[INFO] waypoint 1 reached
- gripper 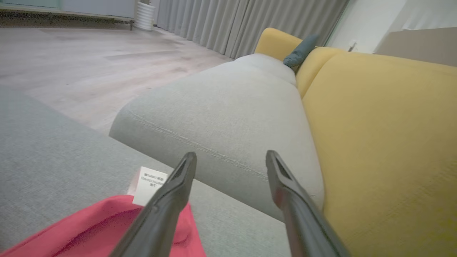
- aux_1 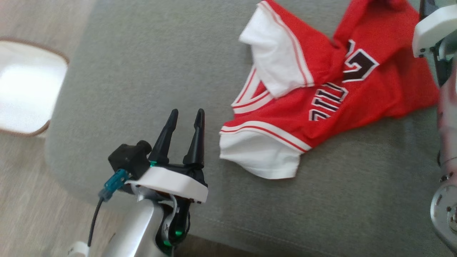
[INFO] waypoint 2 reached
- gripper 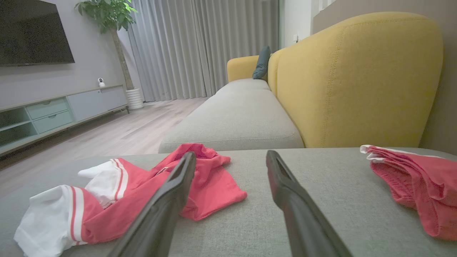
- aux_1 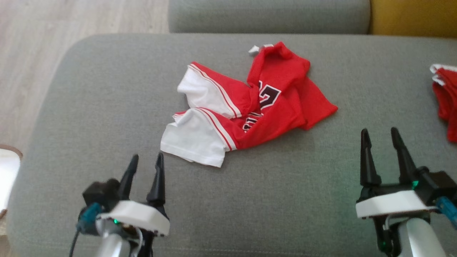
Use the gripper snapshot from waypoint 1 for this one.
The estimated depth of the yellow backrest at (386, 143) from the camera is 34.7 cm.
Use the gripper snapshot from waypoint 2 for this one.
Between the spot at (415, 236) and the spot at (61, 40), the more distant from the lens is the spot at (61, 40).
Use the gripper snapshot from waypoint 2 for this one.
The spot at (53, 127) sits 186.6 cm from the camera.
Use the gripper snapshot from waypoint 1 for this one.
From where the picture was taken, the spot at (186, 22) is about 324.3 cm away.
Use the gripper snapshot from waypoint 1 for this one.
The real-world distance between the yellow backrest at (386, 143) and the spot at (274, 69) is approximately 125.8 cm.
